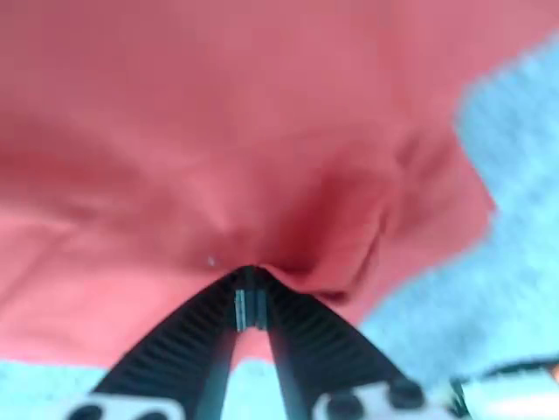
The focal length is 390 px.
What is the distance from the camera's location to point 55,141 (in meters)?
0.09

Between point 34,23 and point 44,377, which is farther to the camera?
point 44,377

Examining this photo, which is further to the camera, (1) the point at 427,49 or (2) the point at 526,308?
(2) the point at 526,308

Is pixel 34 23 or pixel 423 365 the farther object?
pixel 423 365

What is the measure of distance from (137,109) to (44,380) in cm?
12.1

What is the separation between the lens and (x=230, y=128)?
9.7cm

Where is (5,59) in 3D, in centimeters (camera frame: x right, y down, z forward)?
(-5.5, -3.0, 7.9)

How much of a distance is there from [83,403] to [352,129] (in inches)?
3.36

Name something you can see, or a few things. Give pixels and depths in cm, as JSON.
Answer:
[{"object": "red shirt", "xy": [262, 130], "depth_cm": 9.8}]

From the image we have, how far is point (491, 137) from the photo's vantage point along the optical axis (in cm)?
12.2

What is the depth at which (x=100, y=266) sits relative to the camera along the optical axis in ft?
0.37

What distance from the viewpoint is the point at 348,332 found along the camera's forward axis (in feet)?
0.32

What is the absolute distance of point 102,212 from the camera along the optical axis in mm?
104

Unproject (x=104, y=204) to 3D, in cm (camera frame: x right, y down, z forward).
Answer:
(-4.5, -0.2, 10.3)

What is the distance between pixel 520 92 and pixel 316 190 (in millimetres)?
65

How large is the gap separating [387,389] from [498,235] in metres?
0.10

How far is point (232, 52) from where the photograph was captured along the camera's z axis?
86 millimetres

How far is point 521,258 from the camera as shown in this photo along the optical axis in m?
0.16
